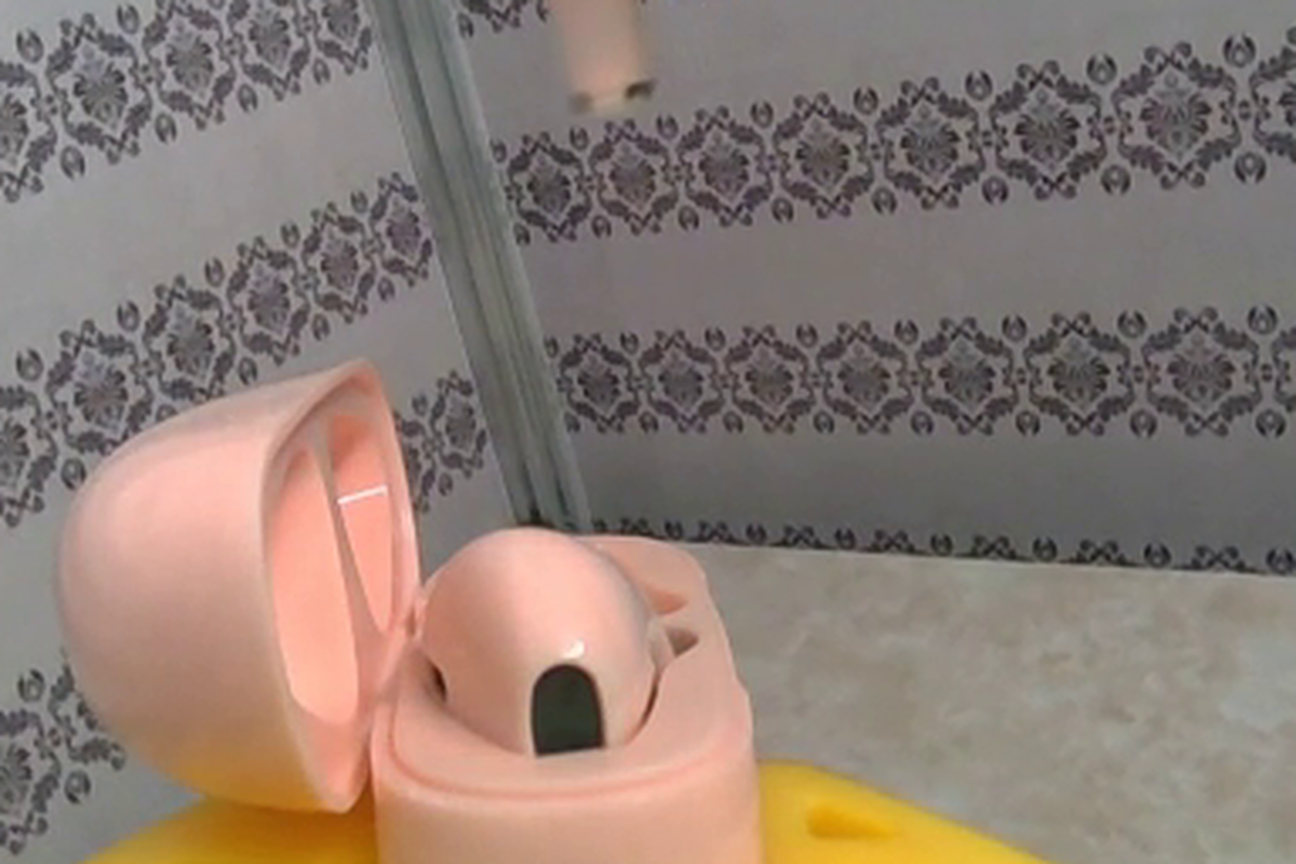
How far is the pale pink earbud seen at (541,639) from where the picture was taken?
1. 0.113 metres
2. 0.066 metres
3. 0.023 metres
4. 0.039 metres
2.
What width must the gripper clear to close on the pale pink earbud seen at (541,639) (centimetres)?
1.4 centimetres.
